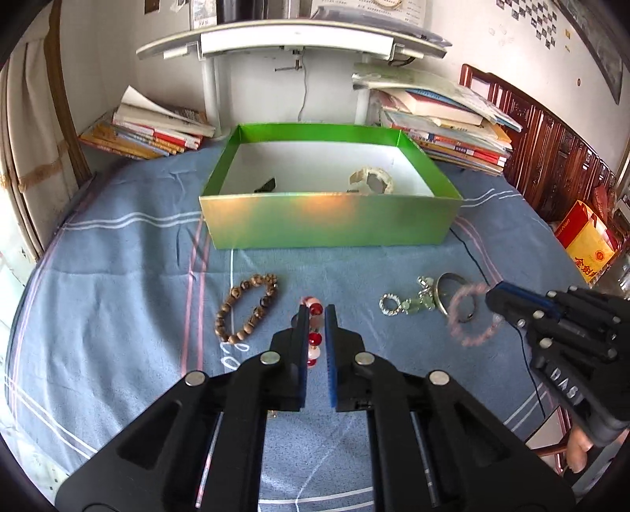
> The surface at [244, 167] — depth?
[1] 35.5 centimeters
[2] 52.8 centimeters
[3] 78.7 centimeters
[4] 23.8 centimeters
1
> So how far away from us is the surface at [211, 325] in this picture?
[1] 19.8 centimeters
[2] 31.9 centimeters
1
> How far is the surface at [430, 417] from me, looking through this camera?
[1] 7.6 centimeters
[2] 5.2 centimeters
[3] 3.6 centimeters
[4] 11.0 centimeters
2
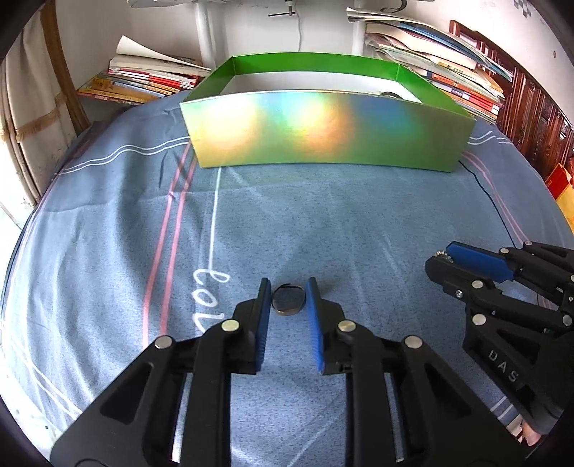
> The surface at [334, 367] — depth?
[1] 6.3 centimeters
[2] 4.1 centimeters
1
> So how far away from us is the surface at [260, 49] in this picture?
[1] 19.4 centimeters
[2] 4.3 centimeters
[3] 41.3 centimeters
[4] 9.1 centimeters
3
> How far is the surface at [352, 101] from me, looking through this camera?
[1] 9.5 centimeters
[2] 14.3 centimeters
2
